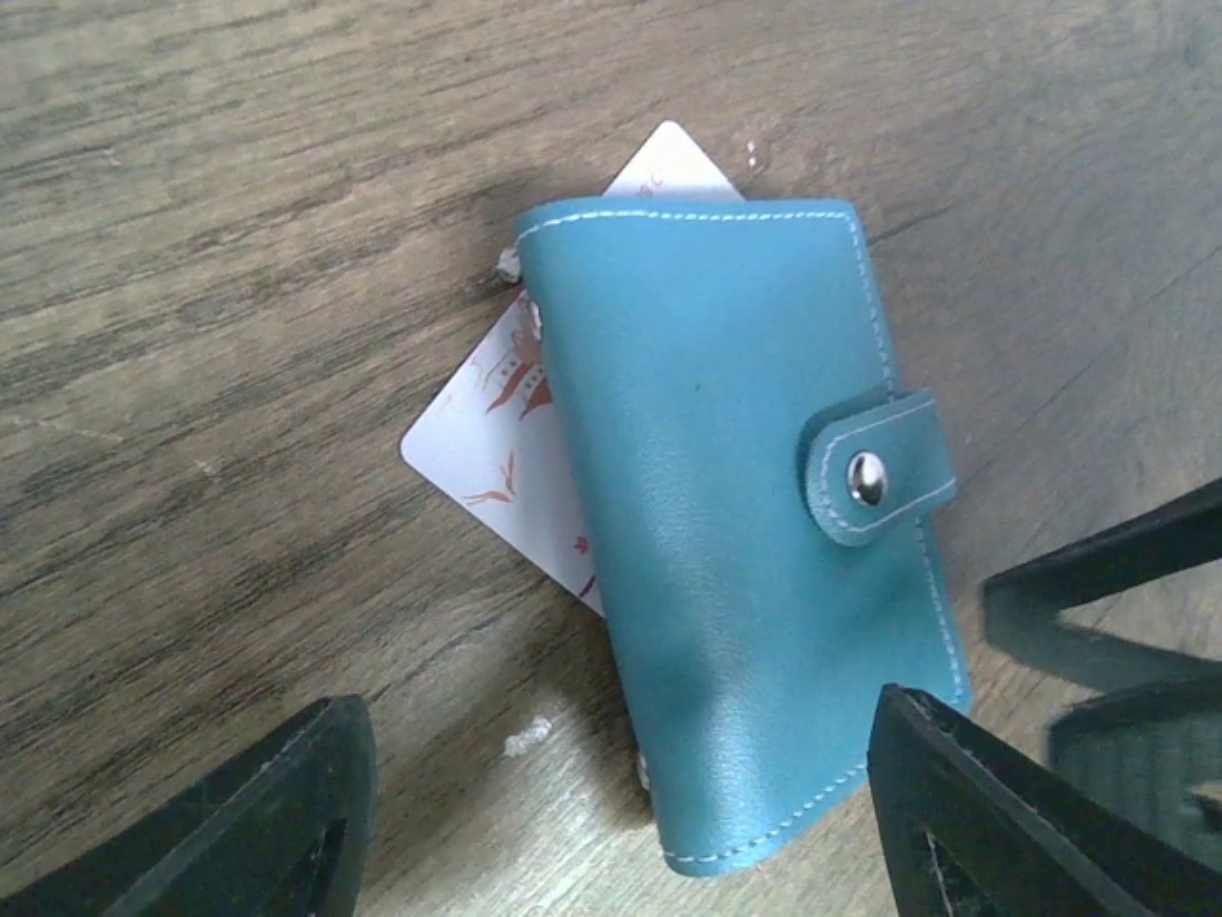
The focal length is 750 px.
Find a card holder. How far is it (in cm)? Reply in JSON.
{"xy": [760, 476], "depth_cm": 12.3}
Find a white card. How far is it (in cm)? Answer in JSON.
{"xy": [485, 444], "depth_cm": 12.1}
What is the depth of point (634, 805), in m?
0.13
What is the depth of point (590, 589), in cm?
12.8
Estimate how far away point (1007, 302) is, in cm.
19.3
